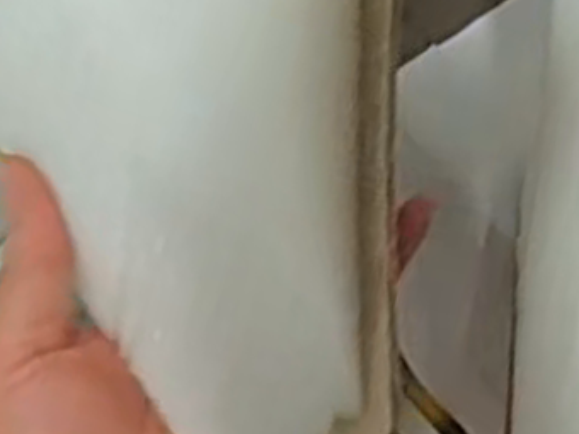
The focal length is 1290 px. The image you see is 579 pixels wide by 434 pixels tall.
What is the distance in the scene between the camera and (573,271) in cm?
37.9

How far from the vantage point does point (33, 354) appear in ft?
1.228

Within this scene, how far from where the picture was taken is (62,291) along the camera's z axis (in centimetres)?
37.4

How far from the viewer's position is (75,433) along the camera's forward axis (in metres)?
0.373

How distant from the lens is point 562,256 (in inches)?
14.95

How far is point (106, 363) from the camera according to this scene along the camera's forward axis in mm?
383

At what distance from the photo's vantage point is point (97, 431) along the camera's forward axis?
377mm

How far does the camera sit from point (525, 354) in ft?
1.268
